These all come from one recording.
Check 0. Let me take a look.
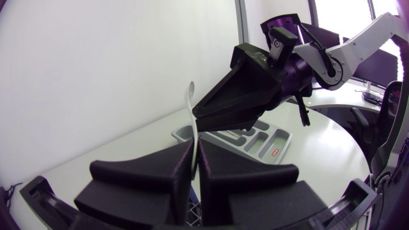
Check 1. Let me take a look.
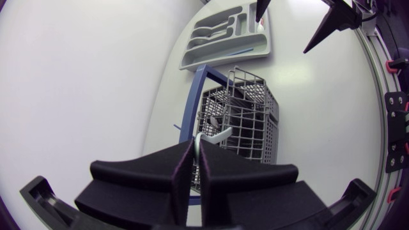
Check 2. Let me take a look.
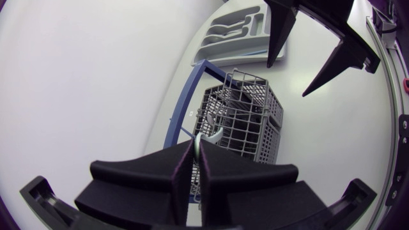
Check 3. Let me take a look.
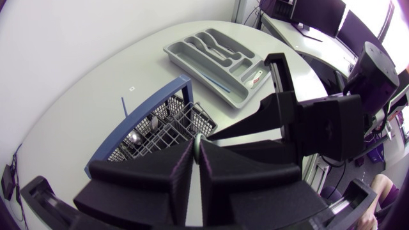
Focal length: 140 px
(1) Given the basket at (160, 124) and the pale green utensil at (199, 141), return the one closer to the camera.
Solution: the pale green utensil
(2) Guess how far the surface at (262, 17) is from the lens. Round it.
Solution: 1.06 m
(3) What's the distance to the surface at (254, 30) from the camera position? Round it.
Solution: 0.78 m
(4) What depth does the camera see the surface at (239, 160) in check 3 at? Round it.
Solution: 0.06 m
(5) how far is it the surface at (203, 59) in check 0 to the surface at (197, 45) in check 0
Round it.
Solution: 0.10 m
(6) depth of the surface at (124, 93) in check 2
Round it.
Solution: 0.62 m
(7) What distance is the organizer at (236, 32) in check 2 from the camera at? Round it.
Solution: 0.52 m
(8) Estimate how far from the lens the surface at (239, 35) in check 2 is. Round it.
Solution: 0.48 m
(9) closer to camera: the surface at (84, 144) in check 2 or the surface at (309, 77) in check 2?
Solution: the surface at (309, 77) in check 2
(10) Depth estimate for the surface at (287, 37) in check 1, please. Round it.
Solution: 0.34 m
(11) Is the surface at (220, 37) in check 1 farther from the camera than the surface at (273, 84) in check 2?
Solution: yes
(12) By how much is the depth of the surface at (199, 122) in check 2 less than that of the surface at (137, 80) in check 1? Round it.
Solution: 0.39 m
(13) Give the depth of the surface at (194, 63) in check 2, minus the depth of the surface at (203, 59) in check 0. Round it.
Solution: -0.36 m
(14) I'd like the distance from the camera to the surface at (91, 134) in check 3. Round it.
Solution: 0.36 m
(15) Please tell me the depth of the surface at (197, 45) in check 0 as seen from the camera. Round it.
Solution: 0.85 m
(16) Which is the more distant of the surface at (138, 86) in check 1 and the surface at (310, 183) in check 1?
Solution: the surface at (138, 86) in check 1
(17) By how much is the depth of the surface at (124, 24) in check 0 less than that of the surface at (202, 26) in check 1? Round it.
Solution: 0.11 m
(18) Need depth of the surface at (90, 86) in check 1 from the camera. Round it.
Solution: 0.50 m
